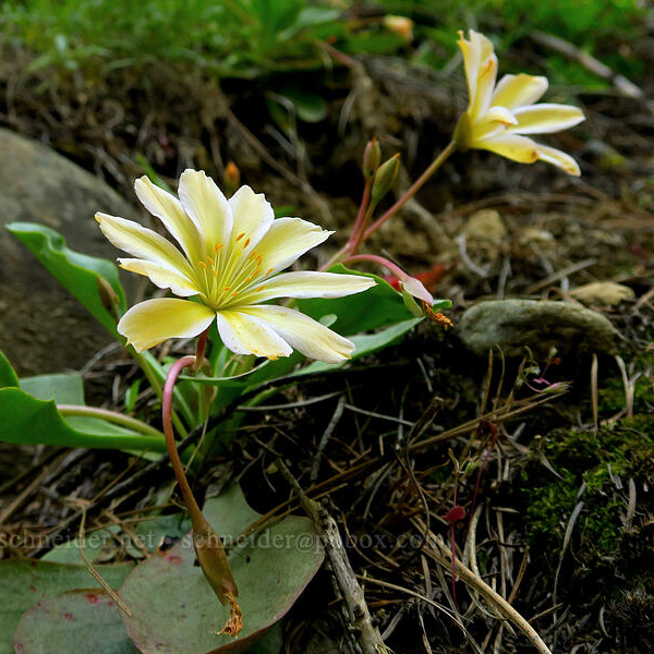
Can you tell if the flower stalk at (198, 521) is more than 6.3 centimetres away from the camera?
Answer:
yes
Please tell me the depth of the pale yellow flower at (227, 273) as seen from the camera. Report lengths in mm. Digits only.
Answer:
160
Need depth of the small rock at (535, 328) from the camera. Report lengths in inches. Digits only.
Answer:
7.6
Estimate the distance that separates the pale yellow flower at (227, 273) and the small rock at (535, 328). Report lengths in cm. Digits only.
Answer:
7.3
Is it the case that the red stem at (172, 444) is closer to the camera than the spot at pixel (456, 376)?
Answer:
yes
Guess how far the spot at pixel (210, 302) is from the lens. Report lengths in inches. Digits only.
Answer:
6.3
